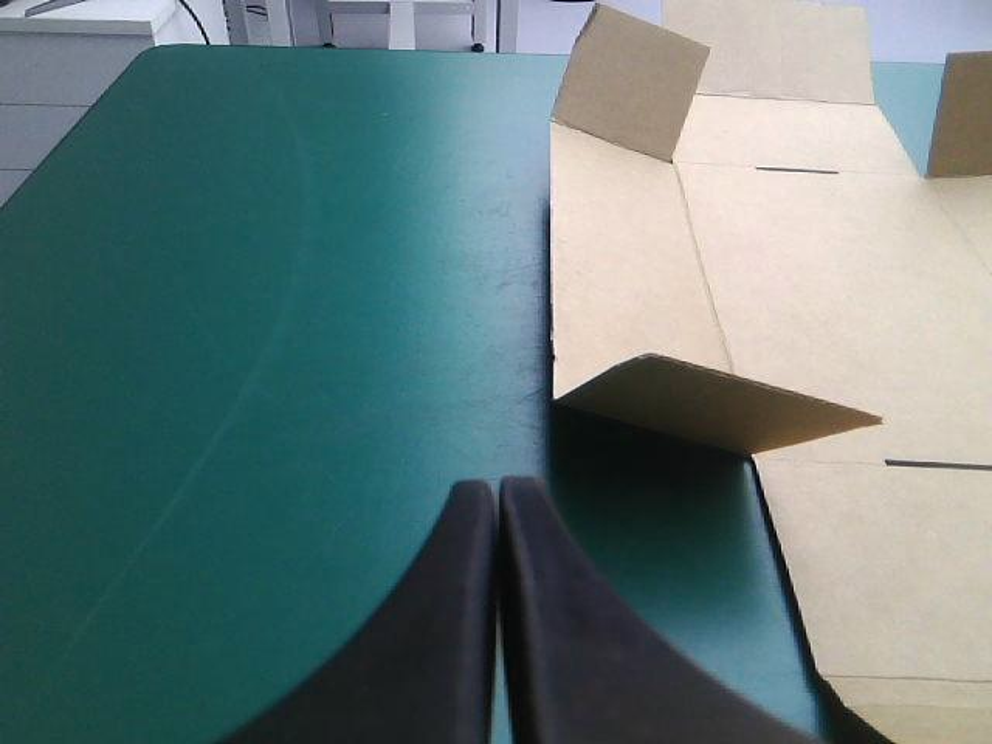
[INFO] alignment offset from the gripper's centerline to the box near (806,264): right 0.19 meters / down 0.06 meters
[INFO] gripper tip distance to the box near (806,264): 0.41 meters
